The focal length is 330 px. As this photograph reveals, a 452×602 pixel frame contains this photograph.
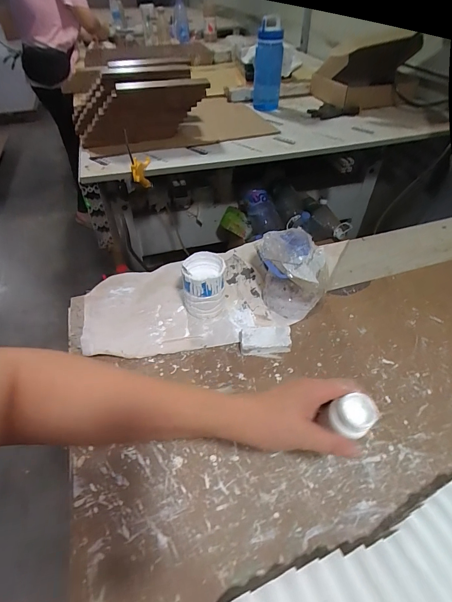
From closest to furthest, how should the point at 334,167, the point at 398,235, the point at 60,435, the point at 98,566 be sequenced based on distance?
the point at 60,435, the point at 98,566, the point at 398,235, the point at 334,167

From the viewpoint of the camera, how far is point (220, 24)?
5.828 ft

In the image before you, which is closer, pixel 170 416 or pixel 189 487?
pixel 170 416

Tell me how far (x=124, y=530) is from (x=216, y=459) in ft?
0.37

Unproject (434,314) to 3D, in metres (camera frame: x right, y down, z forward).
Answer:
(0.338, 0.022, 0.544)

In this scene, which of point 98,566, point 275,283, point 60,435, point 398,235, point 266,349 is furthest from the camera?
point 398,235

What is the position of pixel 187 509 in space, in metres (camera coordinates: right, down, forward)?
(-0.040, 0.218, 0.354)

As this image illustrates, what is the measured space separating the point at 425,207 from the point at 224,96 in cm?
100.3

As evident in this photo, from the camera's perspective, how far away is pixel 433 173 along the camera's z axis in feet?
4.46

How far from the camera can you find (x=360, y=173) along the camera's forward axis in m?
1.52

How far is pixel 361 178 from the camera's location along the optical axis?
1.55 meters

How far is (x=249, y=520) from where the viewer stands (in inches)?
13.73

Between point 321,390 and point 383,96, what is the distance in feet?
4.40

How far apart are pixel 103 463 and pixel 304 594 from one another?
0.777 feet

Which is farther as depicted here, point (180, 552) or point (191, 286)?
point (191, 286)

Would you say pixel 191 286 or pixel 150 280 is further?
pixel 150 280

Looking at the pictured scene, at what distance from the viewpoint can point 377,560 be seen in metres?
0.30

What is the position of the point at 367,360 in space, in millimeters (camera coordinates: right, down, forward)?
(204, 86, 484)

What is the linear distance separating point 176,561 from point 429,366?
401mm

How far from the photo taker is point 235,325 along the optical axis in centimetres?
52.6

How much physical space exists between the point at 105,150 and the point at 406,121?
3.473 ft

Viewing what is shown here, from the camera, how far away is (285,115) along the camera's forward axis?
1.21 meters

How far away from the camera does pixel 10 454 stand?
50.65 inches
